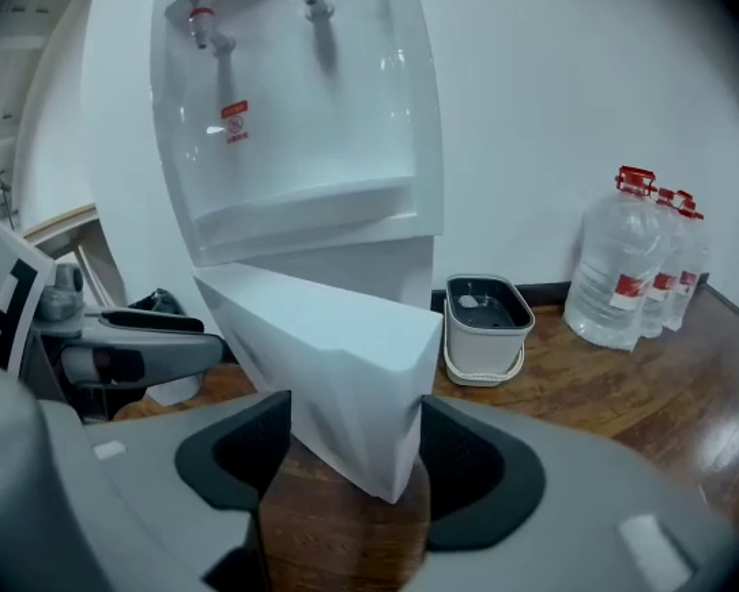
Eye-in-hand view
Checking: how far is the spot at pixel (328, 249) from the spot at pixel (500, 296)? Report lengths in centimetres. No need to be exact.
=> 48 cm
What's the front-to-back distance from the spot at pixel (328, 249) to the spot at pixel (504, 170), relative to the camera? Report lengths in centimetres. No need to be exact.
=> 25 cm
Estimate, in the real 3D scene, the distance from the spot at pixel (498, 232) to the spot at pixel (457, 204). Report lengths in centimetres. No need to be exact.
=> 16 cm
